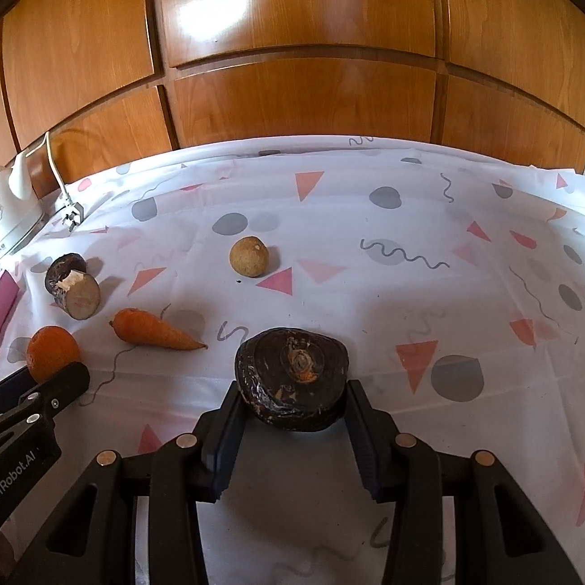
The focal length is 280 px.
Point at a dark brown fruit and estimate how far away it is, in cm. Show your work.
Pixel: (291, 374)
Edge pixels: (235, 373), (345, 385)
Size in the image = sqrt((345 - 235)**2 + (385 - 373)**2) = 111 px
Physical size ~ 4.5 cm
Depth = focal length * physical size / size in the image = 280 * 4.5 / 111 = 11.4 cm
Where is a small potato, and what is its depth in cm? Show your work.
Pixel: (249, 252)
Edge pixels: (236, 271), (263, 244)
Size in the image = sqrt((263 - 236)**2 + (271 - 244)**2) = 38 px
Physical size ~ 2.4 cm
Depth = focal length * physical size / size in the image = 280 * 2.4 / 38 = 17.7 cm
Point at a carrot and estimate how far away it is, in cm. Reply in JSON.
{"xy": [137, 326], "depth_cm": 13.6}
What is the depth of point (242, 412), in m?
0.105
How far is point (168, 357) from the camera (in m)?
0.139
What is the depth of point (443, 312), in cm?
14.8
